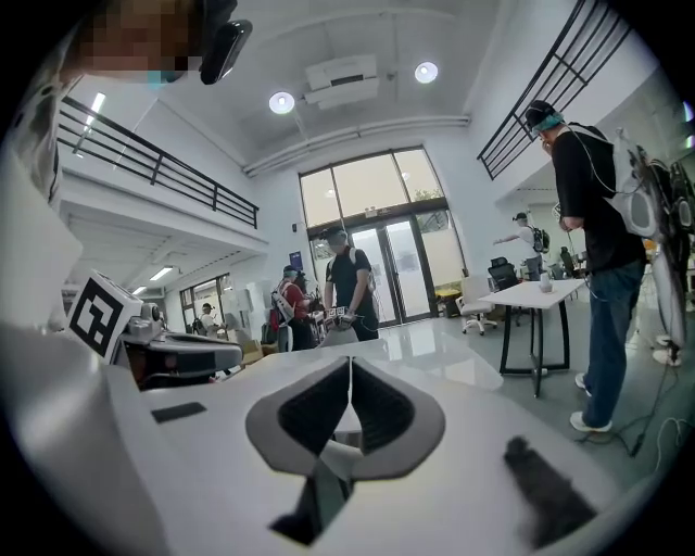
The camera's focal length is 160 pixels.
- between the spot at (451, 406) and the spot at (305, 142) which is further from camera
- The spot at (305, 142) is more distant.
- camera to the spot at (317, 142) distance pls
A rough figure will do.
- The camera is 3.6 m from the spot at (317, 142).
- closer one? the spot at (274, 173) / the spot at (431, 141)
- Closer: the spot at (431, 141)
